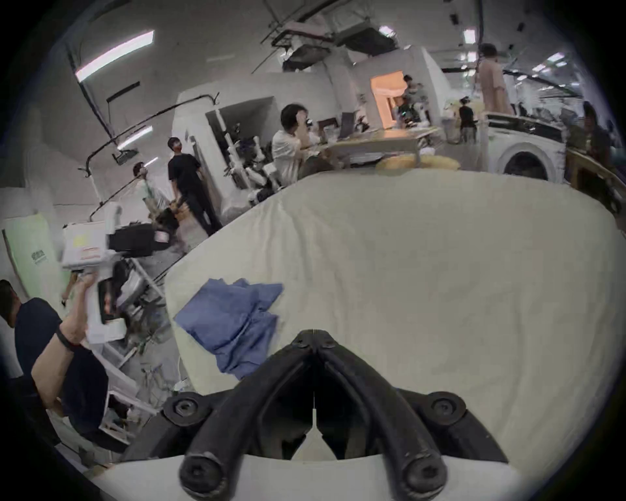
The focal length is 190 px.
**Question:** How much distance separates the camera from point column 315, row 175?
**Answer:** roughly 1.24 metres

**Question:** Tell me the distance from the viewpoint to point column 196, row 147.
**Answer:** roughly 2.98 metres

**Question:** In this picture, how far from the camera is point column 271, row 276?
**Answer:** roughly 0.42 metres

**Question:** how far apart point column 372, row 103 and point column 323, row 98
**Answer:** roughly 1.54 metres

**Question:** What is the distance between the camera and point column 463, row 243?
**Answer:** roughly 0.31 metres

